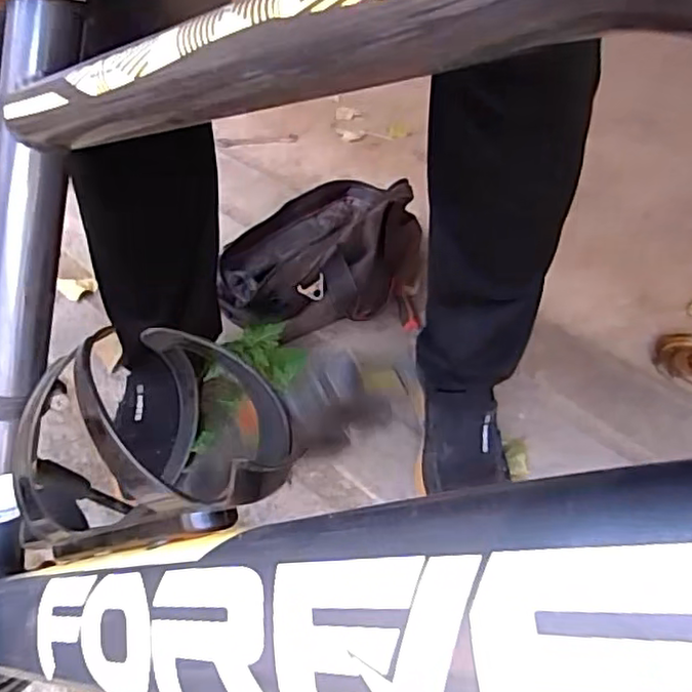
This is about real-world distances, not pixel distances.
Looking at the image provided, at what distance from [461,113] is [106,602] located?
47.5 centimetres

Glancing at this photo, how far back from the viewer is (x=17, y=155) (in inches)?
10.63

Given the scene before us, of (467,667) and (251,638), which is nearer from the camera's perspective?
(467,667)

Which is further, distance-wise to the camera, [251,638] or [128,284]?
[128,284]

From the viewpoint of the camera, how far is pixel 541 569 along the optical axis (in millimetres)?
113

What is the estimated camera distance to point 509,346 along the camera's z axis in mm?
677

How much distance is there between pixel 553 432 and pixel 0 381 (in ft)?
2.144

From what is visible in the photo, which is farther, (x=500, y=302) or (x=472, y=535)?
(x=500, y=302)

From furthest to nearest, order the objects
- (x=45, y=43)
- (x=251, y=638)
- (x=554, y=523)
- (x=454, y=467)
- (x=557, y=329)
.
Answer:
1. (x=557, y=329)
2. (x=454, y=467)
3. (x=45, y=43)
4. (x=251, y=638)
5. (x=554, y=523)

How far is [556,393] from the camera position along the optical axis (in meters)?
0.858

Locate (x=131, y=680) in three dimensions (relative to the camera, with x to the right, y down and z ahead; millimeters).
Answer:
(-65, 100, 187)

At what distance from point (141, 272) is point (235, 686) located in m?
0.519

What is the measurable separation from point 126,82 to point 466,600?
17.3cm

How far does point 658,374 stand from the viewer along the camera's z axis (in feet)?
2.962

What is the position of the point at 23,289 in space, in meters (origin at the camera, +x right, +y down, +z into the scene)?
(-0.148, -0.025, 0.286)

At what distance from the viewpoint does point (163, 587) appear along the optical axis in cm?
18.4

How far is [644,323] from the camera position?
3.328 ft

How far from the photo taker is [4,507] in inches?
11.76

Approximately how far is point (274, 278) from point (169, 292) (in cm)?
24.4

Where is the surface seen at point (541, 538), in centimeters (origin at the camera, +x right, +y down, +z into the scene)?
(3.4, 3.4, 11.6)

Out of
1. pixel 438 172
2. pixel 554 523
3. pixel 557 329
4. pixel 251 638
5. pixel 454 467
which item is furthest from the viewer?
pixel 557 329

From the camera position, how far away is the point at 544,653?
10.8 cm

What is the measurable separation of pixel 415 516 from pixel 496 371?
56.3 centimetres
